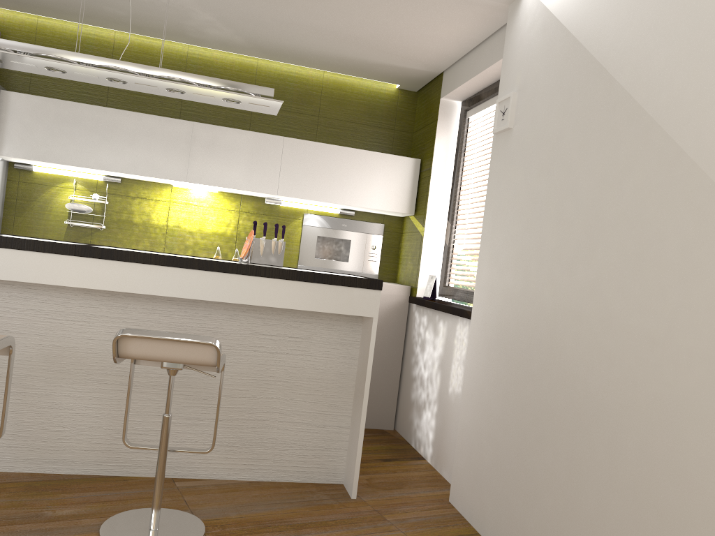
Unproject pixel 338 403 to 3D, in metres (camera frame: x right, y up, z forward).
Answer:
(-0.10, -0.73, 3.36)

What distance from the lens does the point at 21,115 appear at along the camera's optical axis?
13.5 ft

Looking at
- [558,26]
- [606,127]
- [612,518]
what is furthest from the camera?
[558,26]

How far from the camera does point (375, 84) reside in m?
5.00

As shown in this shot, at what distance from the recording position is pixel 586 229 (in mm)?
2373

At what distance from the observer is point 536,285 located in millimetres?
2688

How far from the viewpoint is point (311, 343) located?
331cm

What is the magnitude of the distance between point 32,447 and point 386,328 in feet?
7.99

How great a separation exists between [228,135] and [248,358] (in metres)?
1.88

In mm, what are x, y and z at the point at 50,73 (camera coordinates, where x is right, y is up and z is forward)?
(-1580, 1001, 3189)

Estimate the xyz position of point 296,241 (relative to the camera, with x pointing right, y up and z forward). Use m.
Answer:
(-0.48, 0.21, 4.89)

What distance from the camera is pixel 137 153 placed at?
4.29 metres

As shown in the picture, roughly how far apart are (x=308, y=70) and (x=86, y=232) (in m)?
2.09

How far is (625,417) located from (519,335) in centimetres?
78

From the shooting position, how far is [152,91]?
3.30 m

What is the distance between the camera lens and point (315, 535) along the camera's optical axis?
2702 millimetres

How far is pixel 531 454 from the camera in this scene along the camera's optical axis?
2567mm

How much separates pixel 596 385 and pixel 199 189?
11.1 feet

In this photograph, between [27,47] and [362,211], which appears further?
[362,211]

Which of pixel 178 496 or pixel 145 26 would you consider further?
pixel 145 26

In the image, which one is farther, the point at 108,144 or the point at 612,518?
the point at 108,144

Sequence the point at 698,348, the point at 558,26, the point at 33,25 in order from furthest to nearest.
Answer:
the point at 33,25 > the point at 558,26 > the point at 698,348

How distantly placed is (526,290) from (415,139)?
2521mm
